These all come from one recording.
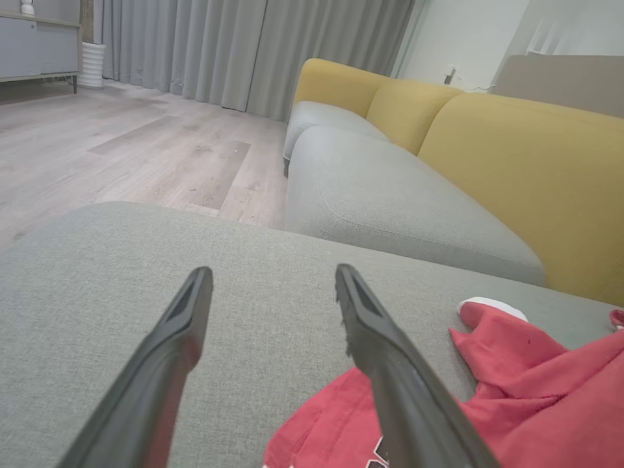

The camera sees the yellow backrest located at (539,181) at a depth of 37 inches.
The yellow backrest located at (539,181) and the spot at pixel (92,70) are 129 inches apart.
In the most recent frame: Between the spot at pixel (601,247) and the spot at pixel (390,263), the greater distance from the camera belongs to the spot at pixel (601,247).
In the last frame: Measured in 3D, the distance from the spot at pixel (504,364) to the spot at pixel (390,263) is 8 inches.
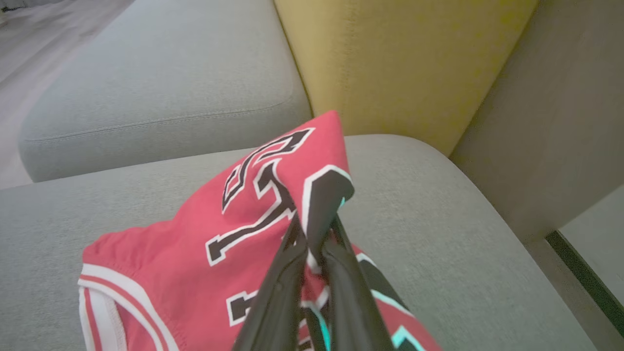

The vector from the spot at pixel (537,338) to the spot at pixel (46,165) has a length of 28 inches.
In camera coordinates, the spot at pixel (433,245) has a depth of 9 inches.
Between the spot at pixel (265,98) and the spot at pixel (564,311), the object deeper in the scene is the spot at pixel (265,98).
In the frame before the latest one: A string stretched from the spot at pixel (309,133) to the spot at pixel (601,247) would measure 43 inches.
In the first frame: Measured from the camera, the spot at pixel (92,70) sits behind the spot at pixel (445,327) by 87 inches.
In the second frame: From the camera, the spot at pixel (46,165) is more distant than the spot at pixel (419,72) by 2 inches.
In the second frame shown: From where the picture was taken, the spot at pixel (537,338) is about 7 inches away.
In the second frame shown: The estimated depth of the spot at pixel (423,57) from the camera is 13 inches.
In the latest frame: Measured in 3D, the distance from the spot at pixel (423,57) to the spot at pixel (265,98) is 11 inches.
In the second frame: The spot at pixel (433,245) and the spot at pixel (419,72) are 11 inches apart.
